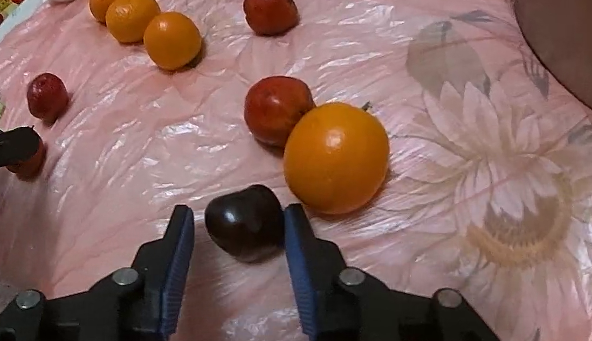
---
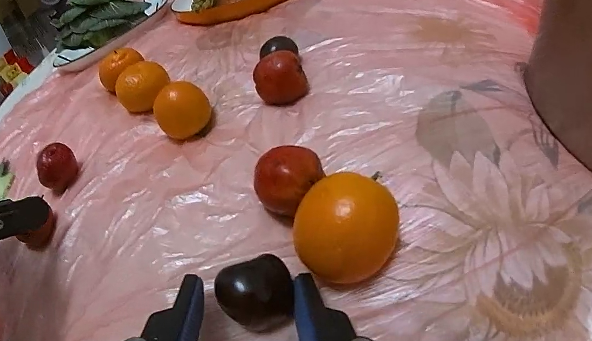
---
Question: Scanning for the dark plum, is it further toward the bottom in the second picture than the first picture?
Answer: yes

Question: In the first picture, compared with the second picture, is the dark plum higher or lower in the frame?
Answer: higher

